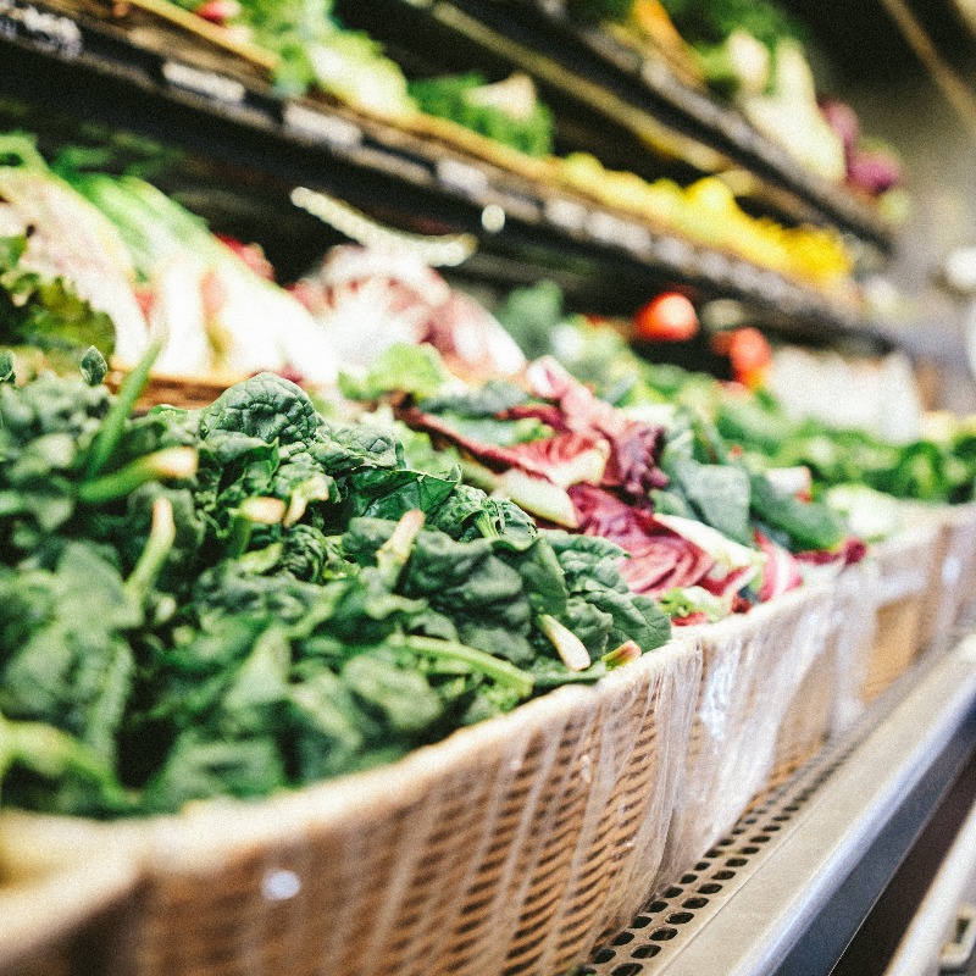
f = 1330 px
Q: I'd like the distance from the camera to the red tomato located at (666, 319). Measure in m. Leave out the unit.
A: 1.68
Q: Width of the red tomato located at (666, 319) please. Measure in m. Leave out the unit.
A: 0.08
